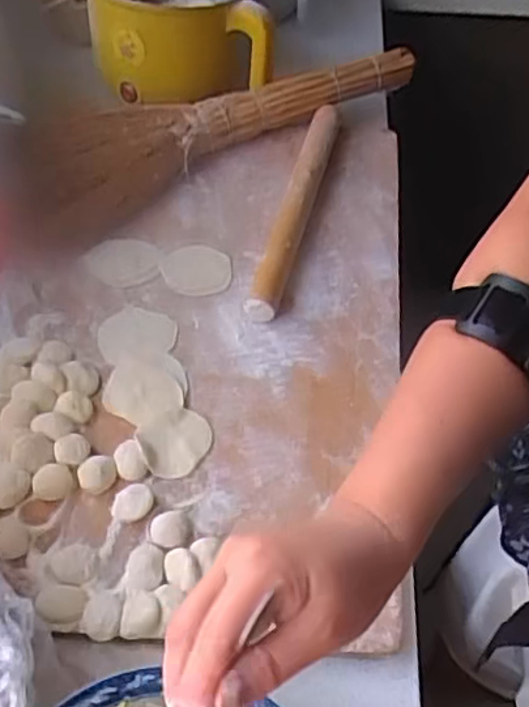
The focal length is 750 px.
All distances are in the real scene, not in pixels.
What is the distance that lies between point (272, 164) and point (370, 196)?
0.12m

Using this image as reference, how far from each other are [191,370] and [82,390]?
92 mm

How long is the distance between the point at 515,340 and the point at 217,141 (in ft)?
1.71

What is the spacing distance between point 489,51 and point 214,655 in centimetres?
110.0

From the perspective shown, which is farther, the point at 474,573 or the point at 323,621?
the point at 474,573

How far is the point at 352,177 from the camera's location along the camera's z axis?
0.82 metres

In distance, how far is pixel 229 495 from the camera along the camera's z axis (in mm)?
574

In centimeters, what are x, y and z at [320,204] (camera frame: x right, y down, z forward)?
(5.7, -14.8, 77.7)

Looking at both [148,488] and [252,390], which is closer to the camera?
[148,488]

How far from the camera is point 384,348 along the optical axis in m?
0.66

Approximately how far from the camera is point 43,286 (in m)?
0.71

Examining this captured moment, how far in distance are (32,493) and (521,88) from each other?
3.197ft

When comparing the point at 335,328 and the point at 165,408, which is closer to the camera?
the point at 165,408

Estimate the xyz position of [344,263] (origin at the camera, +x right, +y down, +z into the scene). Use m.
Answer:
(0.077, -0.085, 0.736)

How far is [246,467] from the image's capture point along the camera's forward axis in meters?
0.59

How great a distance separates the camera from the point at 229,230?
0.75m

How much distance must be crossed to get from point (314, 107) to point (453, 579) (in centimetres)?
52.8

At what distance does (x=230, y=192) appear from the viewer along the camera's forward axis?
790 mm

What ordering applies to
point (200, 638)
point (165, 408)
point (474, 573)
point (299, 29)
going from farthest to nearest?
point (299, 29), point (165, 408), point (474, 573), point (200, 638)

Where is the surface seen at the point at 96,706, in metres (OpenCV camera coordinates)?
(-0.104, 0.216, 0.446)

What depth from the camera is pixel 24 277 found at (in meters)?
0.71

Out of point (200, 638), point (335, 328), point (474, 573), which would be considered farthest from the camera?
point (335, 328)

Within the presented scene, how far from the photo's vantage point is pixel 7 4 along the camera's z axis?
1.07 meters
